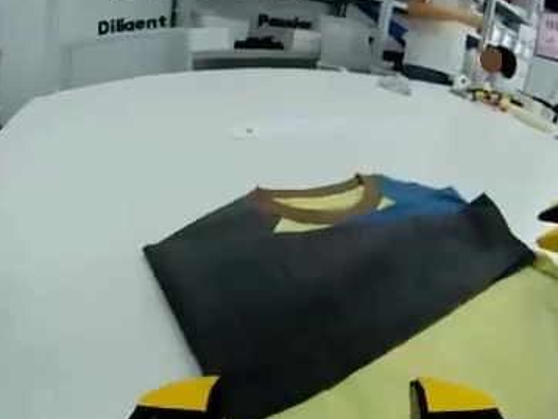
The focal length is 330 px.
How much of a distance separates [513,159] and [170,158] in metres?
0.619

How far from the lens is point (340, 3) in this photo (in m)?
2.602

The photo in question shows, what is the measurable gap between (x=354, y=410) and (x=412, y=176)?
0.316 m

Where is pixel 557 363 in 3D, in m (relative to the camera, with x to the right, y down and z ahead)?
(0.199, 0.108, 0.155)

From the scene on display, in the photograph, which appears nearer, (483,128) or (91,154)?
(91,154)

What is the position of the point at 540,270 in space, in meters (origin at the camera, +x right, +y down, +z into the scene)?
(0.255, 0.055, 0.246)

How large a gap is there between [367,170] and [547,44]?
7.551ft

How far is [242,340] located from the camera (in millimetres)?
174

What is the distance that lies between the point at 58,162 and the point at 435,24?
1.623 metres

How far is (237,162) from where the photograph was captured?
1.247 feet

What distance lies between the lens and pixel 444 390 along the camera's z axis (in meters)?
0.087

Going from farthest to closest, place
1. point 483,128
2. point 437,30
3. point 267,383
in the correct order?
point 437,30, point 483,128, point 267,383

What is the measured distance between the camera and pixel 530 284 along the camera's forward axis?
22.8 centimetres

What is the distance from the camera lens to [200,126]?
484mm

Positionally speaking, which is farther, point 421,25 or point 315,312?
point 421,25

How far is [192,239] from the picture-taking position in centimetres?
25.1

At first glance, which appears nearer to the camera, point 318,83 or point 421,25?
point 318,83

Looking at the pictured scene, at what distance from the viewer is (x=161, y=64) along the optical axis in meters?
0.967

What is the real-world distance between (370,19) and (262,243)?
10.566 feet

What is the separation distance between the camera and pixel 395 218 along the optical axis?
291 millimetres

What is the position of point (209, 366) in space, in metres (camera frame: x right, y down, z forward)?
(-0.038, 0.081, 0.157)

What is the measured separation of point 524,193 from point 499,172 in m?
0.072

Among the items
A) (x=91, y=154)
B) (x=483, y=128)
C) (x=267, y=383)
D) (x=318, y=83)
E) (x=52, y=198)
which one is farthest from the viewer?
(x=318, y=83)
